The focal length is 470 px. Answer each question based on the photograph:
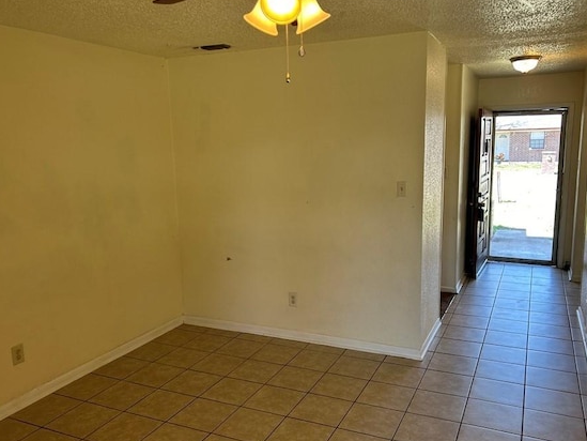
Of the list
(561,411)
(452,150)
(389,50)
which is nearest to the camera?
(561,411)

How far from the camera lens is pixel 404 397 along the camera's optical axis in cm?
290

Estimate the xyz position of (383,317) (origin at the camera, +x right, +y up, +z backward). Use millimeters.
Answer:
(665, -717, -3497)

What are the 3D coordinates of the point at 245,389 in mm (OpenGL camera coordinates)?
(-312, -1092, -3063)

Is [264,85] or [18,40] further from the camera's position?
[264,85]

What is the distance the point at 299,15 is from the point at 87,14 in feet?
4.64

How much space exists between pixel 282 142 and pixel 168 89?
112 cm

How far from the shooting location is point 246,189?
381 centimetres

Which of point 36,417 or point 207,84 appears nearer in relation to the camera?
point 36,417

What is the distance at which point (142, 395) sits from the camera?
302cm

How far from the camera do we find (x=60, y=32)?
2.92 meters

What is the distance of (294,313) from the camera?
12.5 feet

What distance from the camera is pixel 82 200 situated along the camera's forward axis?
3.21 meters

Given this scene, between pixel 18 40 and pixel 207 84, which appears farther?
pixel 207 84

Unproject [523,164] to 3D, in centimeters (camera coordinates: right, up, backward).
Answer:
(363, 89, -747)

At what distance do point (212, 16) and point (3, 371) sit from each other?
2380 millimetres

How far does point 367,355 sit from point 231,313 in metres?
1.24

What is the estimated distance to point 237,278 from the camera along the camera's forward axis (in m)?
3.99

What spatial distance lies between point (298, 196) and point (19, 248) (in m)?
1.88

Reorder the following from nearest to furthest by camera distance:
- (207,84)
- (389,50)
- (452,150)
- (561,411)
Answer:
(561,411) < (389,50) < (207,84) < (452,150)

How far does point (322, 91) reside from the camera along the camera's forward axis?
11.2ft

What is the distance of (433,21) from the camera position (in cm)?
285

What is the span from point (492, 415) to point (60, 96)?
10.6ft
